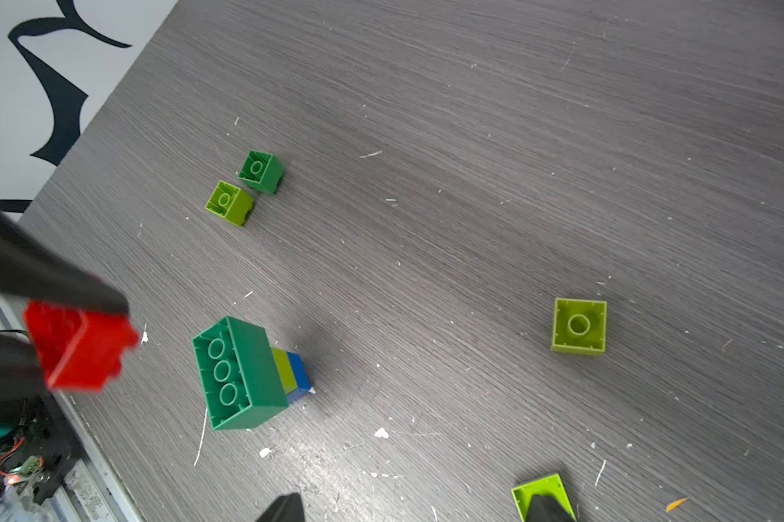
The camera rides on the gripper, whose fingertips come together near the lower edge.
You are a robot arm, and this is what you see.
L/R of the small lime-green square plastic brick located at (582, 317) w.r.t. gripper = right
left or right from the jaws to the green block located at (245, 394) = left
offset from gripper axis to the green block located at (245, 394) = left: 11.9 cm, down: 6.2 cm
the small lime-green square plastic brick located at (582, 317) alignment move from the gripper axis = right: 10.4 cm, down: 2.2 cm
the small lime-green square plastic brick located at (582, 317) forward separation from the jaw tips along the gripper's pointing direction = 14.8 cm
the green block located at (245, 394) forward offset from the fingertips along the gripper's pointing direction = 12.2 cm
